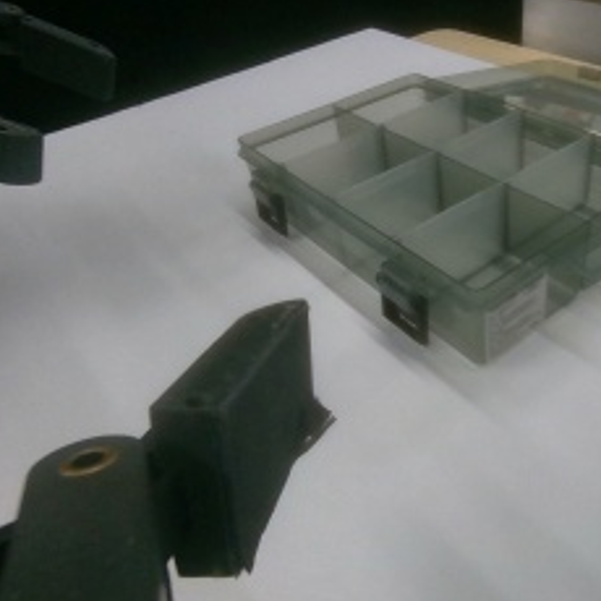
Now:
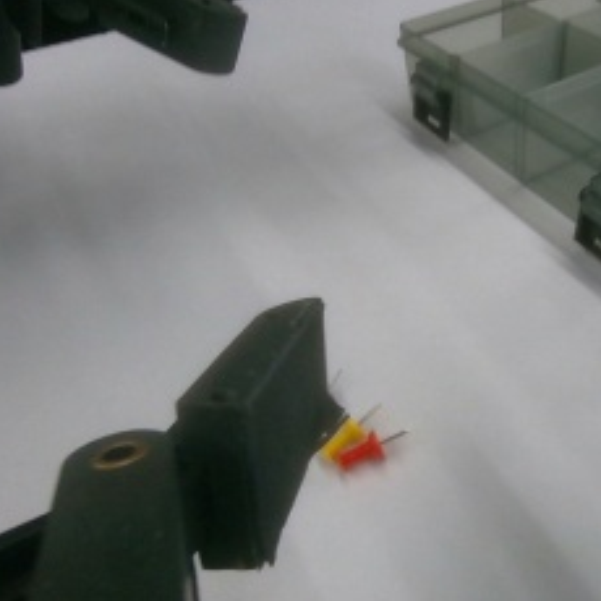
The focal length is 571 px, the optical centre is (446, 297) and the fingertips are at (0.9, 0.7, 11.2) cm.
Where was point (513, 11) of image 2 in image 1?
[343, 118]
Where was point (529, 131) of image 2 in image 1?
[339, 227]
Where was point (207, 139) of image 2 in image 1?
[64, 250]
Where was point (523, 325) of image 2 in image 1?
[336, 395]
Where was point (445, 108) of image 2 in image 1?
[279, 209]
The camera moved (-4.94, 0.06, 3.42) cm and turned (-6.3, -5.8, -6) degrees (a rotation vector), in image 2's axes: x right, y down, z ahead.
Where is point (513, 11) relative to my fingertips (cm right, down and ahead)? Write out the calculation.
Match in image 1: (343, 118)
Lens distortion: small
With the camera's turn undone = (343, 118) rotated by (6.3, 5.8, 6) degrees = (422, 42)
Disparity in x = 422 − 513 = -91 px
Pixels from centre = 422 − 446 = -24 px
Depth = (focal length × move right − pixels from centre × move ahead) / disparity = (571 × (-4.94) − (-24) × 3.42) / (-91) = (-2820.74 − (-82.08)) / (-91) = -2738.66 / (-91) = 30.1 cm
Right of the camera = (x − centre x) × depth / focal length = (513 − 446) × 30.1 / 571 = 3.5 cm
Down from the camera = (y − centre y) × depth / focal length = (11 − 297) × 30.1 / 571 = -15.1 cm
From the fingertips = (right, down, depth) − fingertips = (3.5, -15.1, 30.1) − (0.9, 0.7, 11.2) = (2.6, -15.8, 18.9) cm
If I closed now, would that point be between the fingertips? no
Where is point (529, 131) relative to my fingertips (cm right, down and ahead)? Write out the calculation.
Match in image 1: (339, 227)
Lens distortion: small
With the camera's turn undone = (339, 227) rotated by (6.3, 5.8, 6) degrees = (408, 156)
Disparity in x = 408 − 529 = -121 px
Pixels from centre = 408 − 446 = -38 px
Depth = (focal length × move right − pixels from centre × move ahead) / disparity = (571 × (-4.94) − (-38) × 3.42) / (-121) = (-2820.74 − (-129.96)) / (-121) = -2690.78 / (-121) = 22.2 cm
Right of the camera = (x − centre x) × depth / focal length = (529 − 446) × 22.2 / 571 = 3.2 cm
Down from the camera = (y − centre y) × depth / focal length = (131 − 297) × 22.2 / 571 = -6.5 cm
From the fingertips = (right, down, depth) − fingertips = (3.2, -6.5, 22.2) − (0.9, 0.7, 11.2) = (2.3, -7.2, 11.0) cm
If I closed now, would that point be between the fingertips? no
